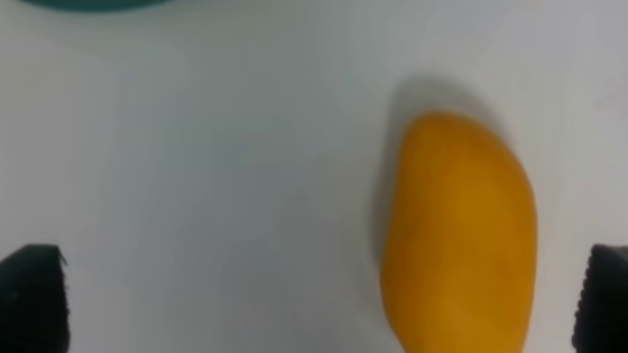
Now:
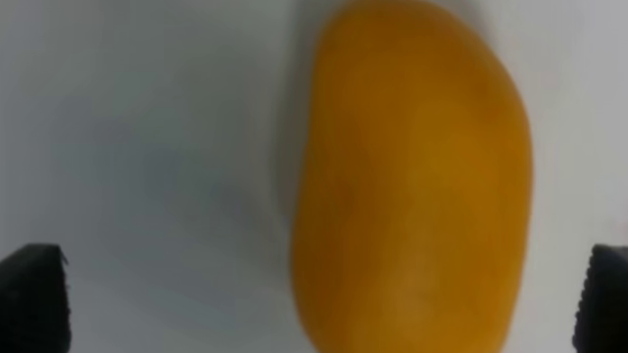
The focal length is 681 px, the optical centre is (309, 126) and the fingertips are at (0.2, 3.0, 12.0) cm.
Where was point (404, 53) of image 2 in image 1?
[456, 141]
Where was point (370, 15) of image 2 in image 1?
[437, 122]
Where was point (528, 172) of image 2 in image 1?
[537, 223]
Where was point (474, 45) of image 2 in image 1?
[499, 145]
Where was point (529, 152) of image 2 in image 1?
[538, 211]
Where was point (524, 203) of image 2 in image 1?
[535, 243]
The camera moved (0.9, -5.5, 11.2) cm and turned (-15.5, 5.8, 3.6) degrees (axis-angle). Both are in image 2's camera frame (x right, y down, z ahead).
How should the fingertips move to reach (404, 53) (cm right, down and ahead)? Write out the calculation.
Match in image 1: (456, 141)
Lens distortion: small
Corrected for the turn = (456, 141) rotated by (15.5, -5.8, -3.6) degrees = (383, -53)
Parallax in y = -53 − 53 = -106 px
Pixels from centre = -53 − 126 = -179 px
Depth = (focal length × move down − pixels from centre × move ahead) / parallax = (681 × (-5.5) − (-179) × 11.2) / (-106) = (-3745.5 − (-2004.8)) / (-106) = -1740.7 / (-106) = 16.4 cm
Right of the camera = (x − centre x) × depth / focal length = (404 − 309) × 16.4 / 681 = 2.3 cm
Down from the camera = (y − centre y) × depth / focal length = (53 − 126) × 16.4 / 681 = -1.8 cm
From the fingertips = (right, down, depth) − fingertips = (2.3, -1.8, 16.4) − (0.2, 3.0, 12.0) = (2.1, -4.8, 4.4) cm
Is that point where the fingertips would close? no
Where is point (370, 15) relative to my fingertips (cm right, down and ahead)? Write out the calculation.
Match in image 1: (437, 122)
Lens distortion: small
Corrected for the turn = (437, 122) rotated by (15.5, -5.8, -3.6) degrees = (364, -72)
Parallax in y = -72 − 15 = -87 px
Pixels from centre = -72 − 126 = -198 px
Depth = (focal length × move down − pixels from centre × move ahead) / parallax = (681 × (-5.5) − (-198) × 11.2) / (-87) = (-3745.5 − (-2217.6)) / (-87) = -1527.9 / (-87) = 17.6 cm
Right of the camera = (x − centre x) × depth / focal length = (370 − 309) × 17.6 / 681 = 1.6 cm
Down from the camera = (y − centre y) × depth / focal length = (15 − 126) × 17.6 / 681 = -2.9 cm
From the fingertips = (right, down, depth) − fingertips = (1.6, -2.9, 17.6) − (0.2, 3.0, 12.0) = (1.4, -5.9, 5.6) cm
Is that point where the fingertips would close? no
